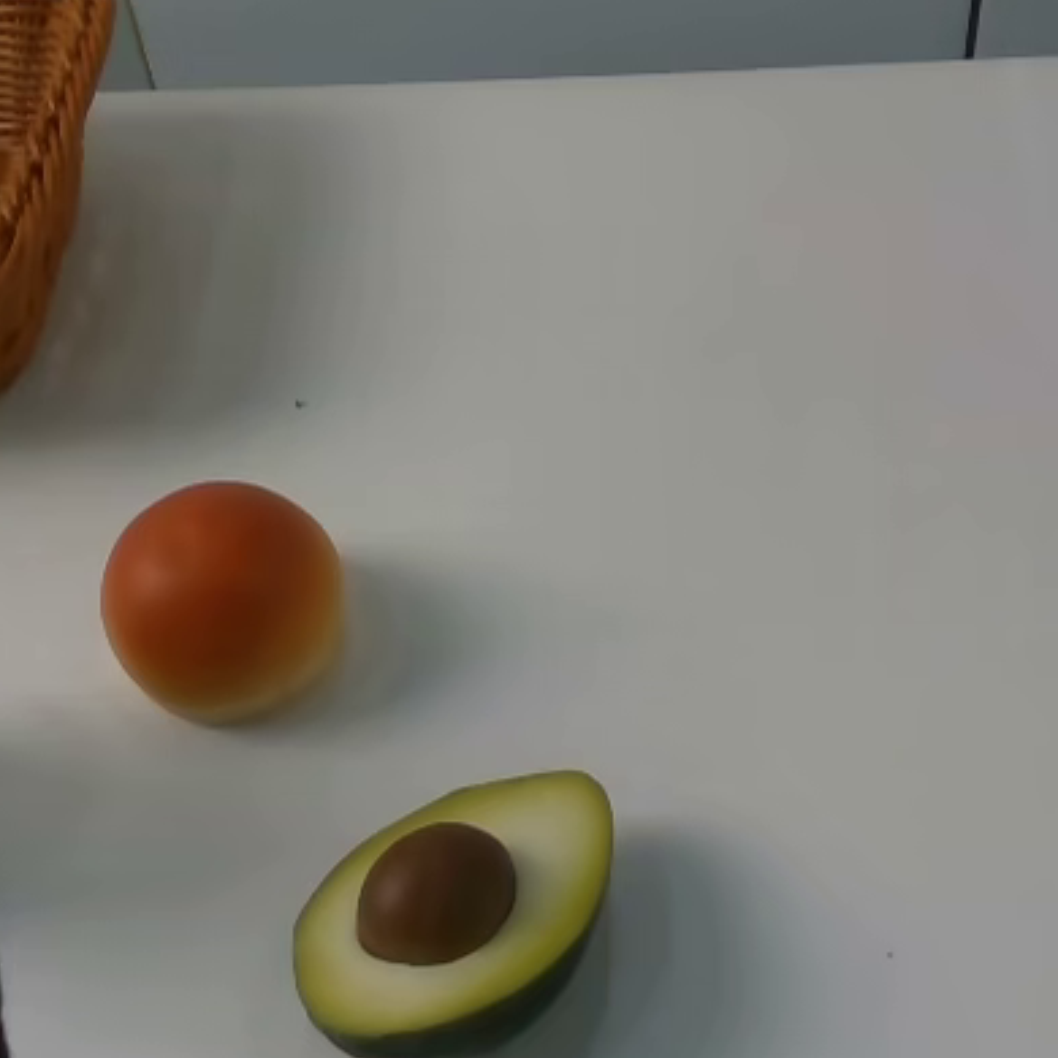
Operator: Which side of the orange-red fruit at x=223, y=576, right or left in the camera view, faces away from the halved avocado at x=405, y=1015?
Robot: left
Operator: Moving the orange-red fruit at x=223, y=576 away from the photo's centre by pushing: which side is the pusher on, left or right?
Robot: right
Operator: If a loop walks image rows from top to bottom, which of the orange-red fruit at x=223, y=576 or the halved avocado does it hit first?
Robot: the orange-red fruit
